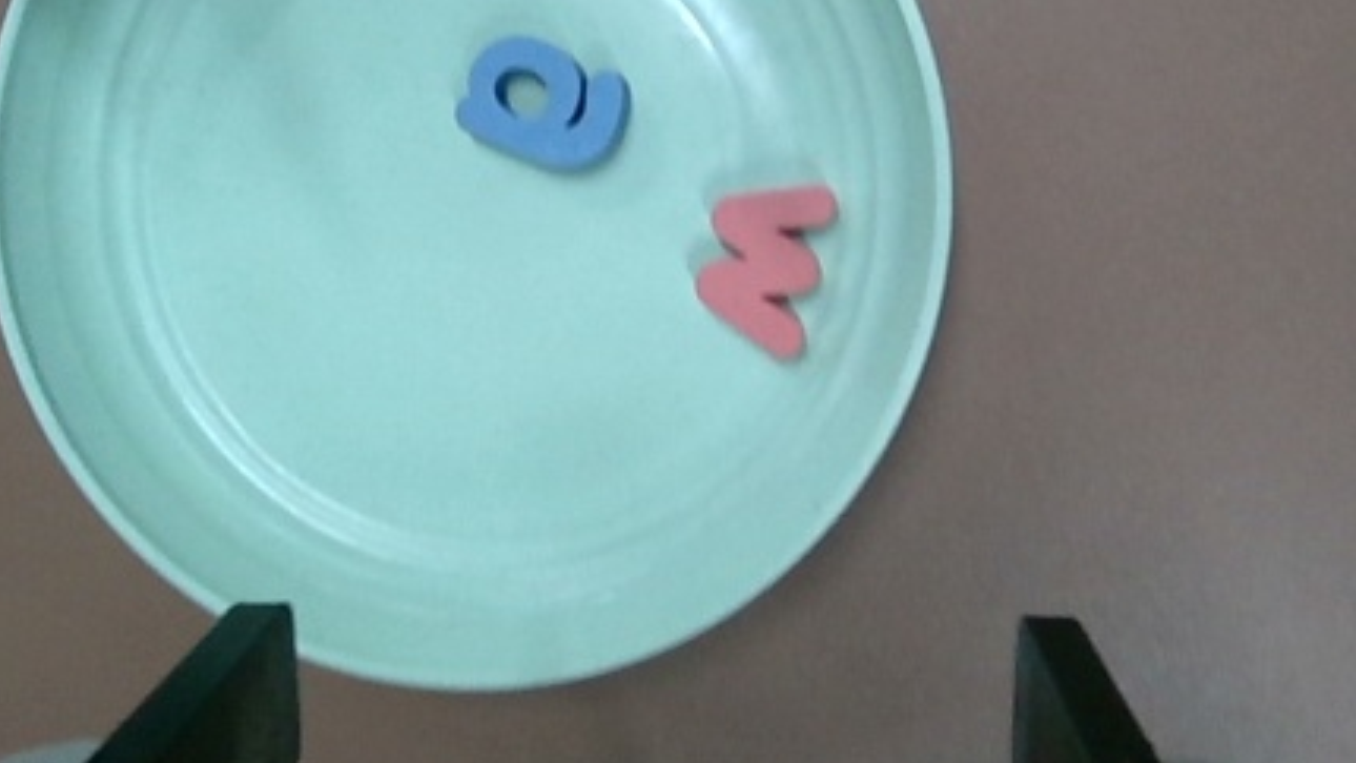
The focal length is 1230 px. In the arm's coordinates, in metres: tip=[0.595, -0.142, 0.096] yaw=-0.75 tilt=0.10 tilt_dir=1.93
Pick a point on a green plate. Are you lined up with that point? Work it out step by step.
Green plate: at (386, 373)
Spot straight below the gripper: (726, 496)
Offset right in the picture ≈ -0.075 m
Offset up in the picture ≈ 0.023 m
Picture right, in the arm's axes = (cos(yaw), sin(yaw)) = (cos(-0.75), sin(-0.75)) = (0.732, -0.682)
Picture up, in the arm's axes = (-sin(yaw), cos(yaw)) = (0.682, 0.732)
Move = offset right · picture right + offset up · picture up = -0.075 · (0.732, -0.682) + 0.023 · (0.682, 0.732) = (-0.039, 0.068) m
Goal = tip + move = (0.595, -0.142) + (-0.039, 0.068) = (0.556, -0.074) m
Distance to move = √((-0.039)² + 0.068²) = 0.078 m
Lined up (within 0.02 m)? 0.078 ≥ 0.02, so no
